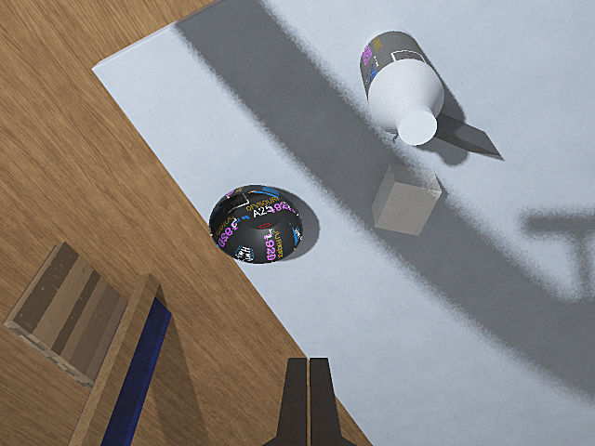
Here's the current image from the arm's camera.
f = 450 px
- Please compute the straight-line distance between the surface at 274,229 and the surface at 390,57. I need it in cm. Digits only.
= 29.7
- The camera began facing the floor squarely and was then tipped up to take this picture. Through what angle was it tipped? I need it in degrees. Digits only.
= 38
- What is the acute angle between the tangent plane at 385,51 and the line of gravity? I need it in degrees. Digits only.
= 0
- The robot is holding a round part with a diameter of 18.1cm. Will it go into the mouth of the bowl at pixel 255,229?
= no
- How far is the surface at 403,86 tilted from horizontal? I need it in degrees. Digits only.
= 60
